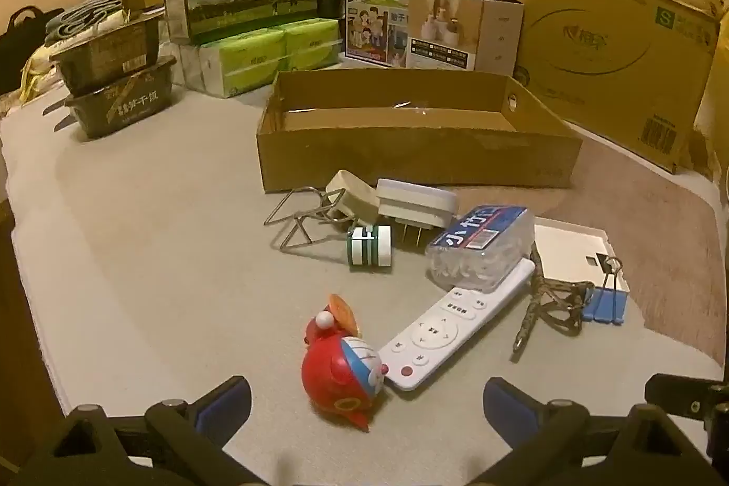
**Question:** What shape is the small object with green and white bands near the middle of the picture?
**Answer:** A short cylinder

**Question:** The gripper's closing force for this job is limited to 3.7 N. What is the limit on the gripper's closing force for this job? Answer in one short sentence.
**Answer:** The closing force is limited to 3.7 N.

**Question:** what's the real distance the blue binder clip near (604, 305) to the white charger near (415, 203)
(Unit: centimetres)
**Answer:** 17.1 cm

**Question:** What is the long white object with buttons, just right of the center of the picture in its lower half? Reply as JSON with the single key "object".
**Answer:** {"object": "remote control"}

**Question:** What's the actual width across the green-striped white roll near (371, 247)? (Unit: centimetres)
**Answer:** 3.4 cm

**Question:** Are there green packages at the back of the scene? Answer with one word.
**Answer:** Yes

